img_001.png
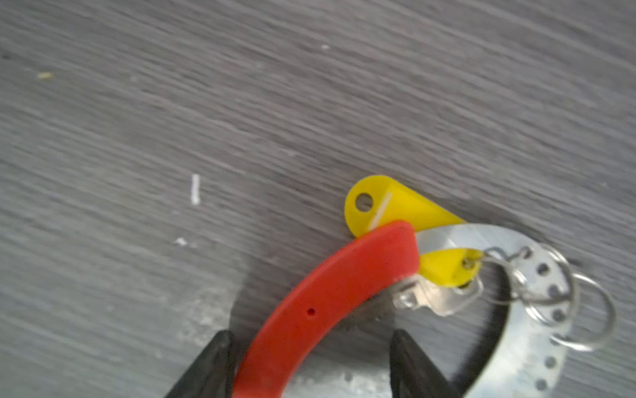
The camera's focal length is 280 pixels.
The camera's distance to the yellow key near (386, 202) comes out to 4in.
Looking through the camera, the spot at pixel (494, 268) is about 4in away.
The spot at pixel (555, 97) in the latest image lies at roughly 4in from the camera.
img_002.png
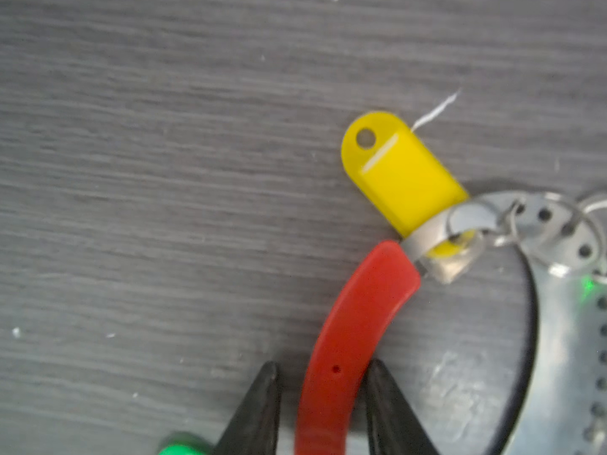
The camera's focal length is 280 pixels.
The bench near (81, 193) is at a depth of 4in.
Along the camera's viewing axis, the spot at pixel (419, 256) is 3in out.
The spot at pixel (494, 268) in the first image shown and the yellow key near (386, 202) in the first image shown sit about 2in from each other.
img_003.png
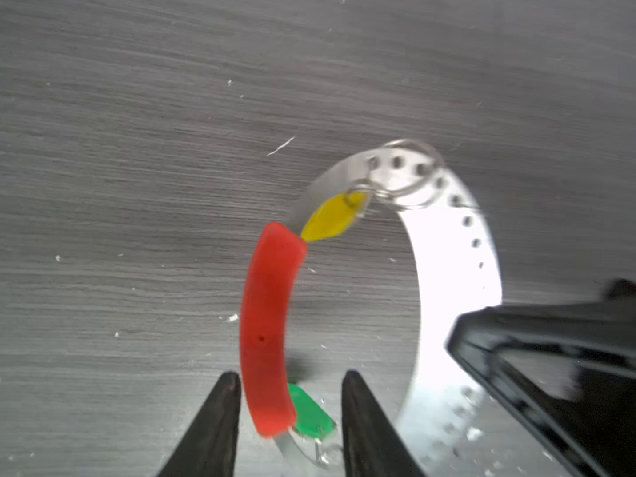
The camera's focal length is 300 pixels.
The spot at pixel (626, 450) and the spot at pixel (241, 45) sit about 11in from each other.
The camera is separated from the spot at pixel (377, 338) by 9in.
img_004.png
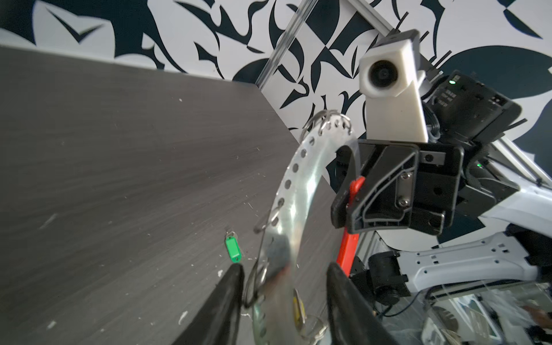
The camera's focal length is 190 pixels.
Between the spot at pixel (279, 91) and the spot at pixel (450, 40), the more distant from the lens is the spot at pixel (279, 91).
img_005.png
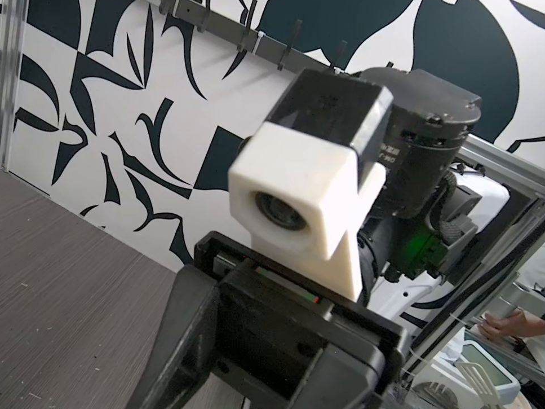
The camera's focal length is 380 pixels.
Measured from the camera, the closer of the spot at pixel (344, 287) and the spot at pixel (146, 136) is the spot at pixel (344, 287).
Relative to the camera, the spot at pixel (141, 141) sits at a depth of 31in.
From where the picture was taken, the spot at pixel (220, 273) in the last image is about 7in away.
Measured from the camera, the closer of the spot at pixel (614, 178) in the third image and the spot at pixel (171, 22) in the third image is the spot at pixel (171, 22) in the third image.
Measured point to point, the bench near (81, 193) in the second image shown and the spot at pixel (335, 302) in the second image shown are 4in apart.
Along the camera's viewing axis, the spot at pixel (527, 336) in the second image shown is 4in out.
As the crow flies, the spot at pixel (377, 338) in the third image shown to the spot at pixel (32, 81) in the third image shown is 11in.
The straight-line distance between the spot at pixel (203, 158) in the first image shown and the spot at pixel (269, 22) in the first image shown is 2in.
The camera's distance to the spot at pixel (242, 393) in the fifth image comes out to 8in.
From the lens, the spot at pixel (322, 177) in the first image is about 4in away.
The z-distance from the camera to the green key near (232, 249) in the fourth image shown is 15in.
